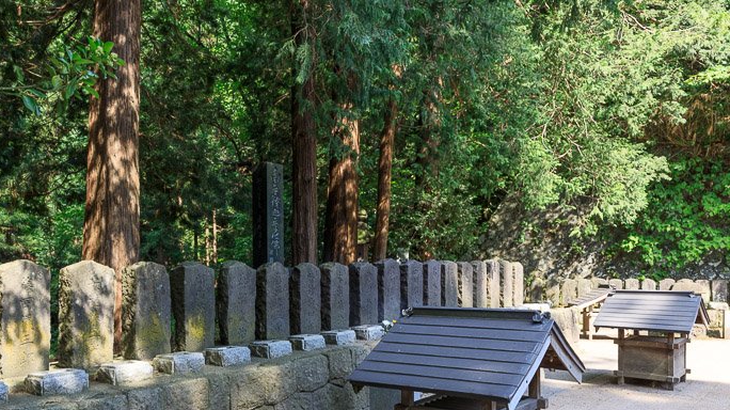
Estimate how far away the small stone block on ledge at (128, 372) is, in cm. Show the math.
Edge pixels: (95, 372), (153, 372)
Real size: about 37.9 cm
Apparent size = 153 - 95 = 58 px
Focal length: about 590 px
Depth = focal length * real size / apparent size = 590 * 37.9 / 58 = 385.5 cm
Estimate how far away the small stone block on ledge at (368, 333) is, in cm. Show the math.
Edge pixels: (355, 333), (385, 332)
Real size: about 29.6 cm
Apparent size = sqrt((385 - 355)^2 + (333 - 332)^2) = 30 px
Depth = focal length * real size / apparent size = 590 * 29.6 / 30 = 582.1 cm
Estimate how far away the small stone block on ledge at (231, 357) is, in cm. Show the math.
Edge pixels: (205, 358), (251, 353)
Real size: about 35.3 cm
Apparent size = sqrt((251 - 205)^2 + (358 - 353)^2) = 46 px
Depth = focal length * real size / apparent size = 590 * 35.3 / 46 = 452.8 cm
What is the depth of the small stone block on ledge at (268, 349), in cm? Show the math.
Edge pixels: (250, 350), (292, 348)
Real size: about 34.2 cm
Apparent size = sqrt((292 - 250)^2 + (350 - 348)^2) = 42 px
Depth = focal length * real size / apparent size = 590 * 34.2 / 42 = 480.4 cm
